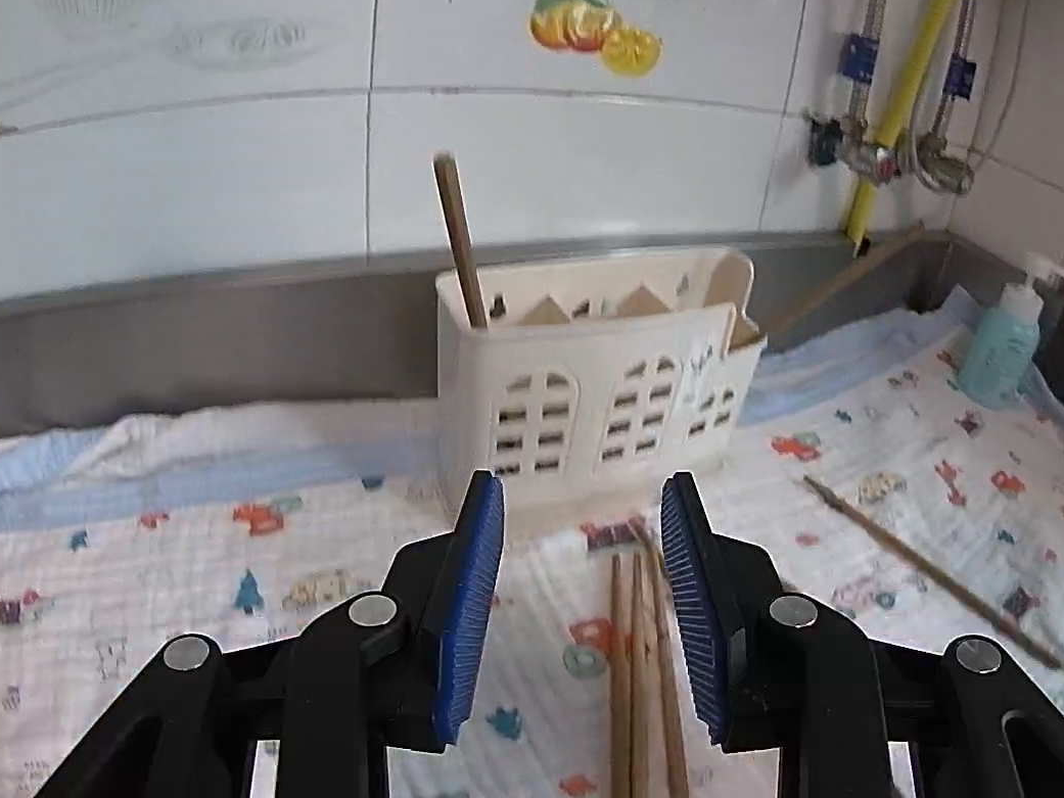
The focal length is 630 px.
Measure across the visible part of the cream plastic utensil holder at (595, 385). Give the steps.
Real size ≈ 13.8 cm
Opposite edges: (587, 257), (611, 492)
Size in pixels = √((611 − 587)² + (492 − 257)²) = 236 px
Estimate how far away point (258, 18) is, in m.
0.293
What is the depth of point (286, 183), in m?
0.350
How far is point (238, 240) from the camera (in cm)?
35.2
